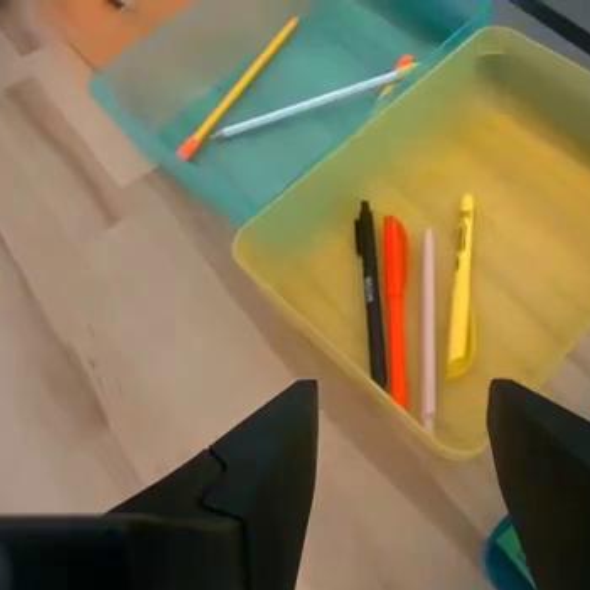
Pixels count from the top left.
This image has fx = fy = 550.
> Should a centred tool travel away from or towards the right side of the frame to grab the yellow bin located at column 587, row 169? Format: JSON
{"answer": "towards"}
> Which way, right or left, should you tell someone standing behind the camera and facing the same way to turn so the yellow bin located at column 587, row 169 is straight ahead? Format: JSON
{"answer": "right"}
